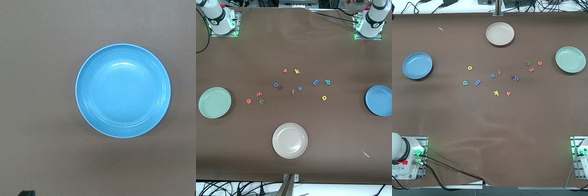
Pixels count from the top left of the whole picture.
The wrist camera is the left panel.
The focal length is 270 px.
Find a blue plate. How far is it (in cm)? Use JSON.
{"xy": [123, 90], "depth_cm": 57.4}
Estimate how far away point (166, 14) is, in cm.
55.8
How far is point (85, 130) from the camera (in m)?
0.595
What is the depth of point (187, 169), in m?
0.605
